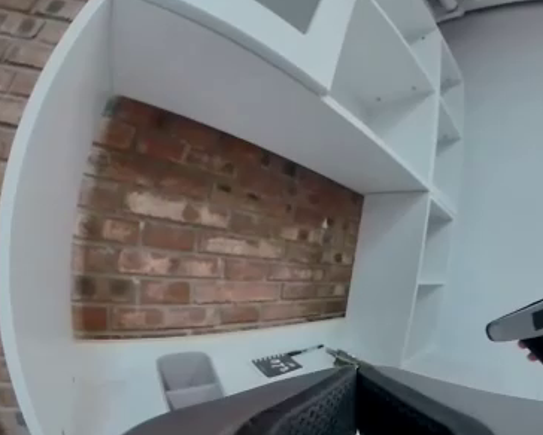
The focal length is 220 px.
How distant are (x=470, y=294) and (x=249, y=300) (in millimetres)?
741

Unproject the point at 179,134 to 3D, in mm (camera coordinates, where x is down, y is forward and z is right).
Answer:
(-183, 519, -207)

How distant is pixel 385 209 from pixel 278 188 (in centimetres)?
32.1

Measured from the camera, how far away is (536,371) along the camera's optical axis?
29.1 cm

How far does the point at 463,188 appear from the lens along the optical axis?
65.3 centimetres

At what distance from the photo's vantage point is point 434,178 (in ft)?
2.40

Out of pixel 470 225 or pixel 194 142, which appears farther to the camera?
pixel 470 225

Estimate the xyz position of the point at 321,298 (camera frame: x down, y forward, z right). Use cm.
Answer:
(27.7, 72.9, 16.1)

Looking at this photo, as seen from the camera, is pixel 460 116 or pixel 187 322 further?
pixel 460 116

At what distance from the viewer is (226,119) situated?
45.0 cm

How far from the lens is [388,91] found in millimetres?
624

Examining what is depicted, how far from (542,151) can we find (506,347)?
0.79m

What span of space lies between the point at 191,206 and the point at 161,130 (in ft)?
0.58

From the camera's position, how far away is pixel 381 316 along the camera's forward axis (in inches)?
21.50

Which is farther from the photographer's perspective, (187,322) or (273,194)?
(273,194)

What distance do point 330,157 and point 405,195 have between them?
26.2 cm

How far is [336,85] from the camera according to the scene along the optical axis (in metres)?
0.65

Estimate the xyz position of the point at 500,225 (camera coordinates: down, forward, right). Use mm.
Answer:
(-6, 525, 776)

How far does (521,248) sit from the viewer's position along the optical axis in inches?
17.82

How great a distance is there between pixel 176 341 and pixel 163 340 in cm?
2.7

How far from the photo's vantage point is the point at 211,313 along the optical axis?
0.55 metres
